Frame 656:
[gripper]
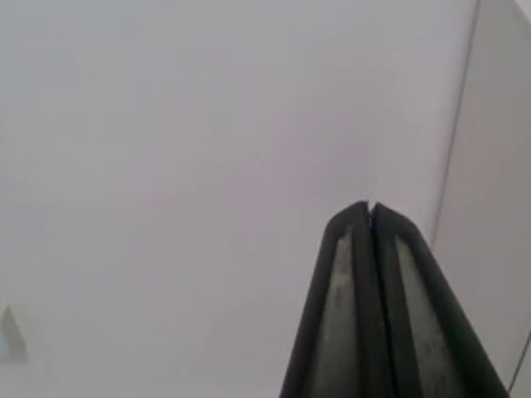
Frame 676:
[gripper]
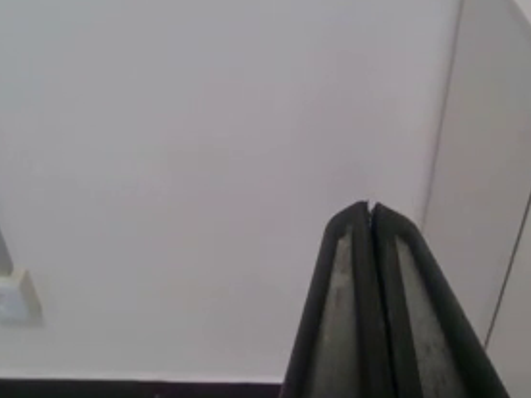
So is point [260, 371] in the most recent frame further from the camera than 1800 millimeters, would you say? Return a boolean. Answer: false
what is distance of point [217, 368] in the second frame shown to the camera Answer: 1076 millimeters
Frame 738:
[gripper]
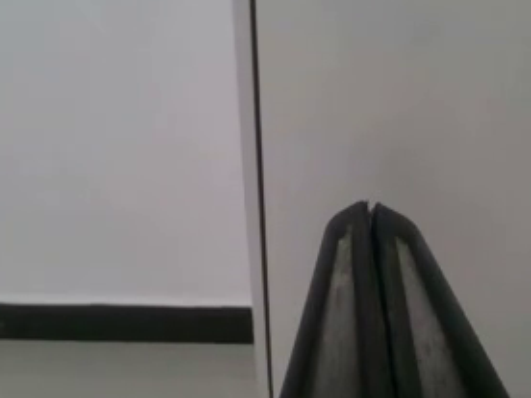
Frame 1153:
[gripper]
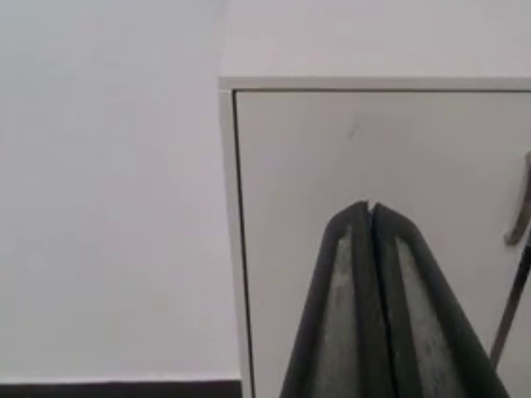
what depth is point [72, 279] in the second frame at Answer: 967 millimeters
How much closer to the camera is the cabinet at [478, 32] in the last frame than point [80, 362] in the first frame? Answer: 432 millimeters
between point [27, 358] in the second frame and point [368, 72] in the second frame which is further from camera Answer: point [27, 358] in the second frame
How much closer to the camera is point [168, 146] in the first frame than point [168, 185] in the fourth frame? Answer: 163 millimeters
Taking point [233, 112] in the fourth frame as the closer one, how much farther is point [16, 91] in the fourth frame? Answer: 347 millimeters
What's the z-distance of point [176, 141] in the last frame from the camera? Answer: 855 millimeters
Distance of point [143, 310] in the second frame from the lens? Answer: 999 millimeters
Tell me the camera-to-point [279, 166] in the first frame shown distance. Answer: 734 millimeters
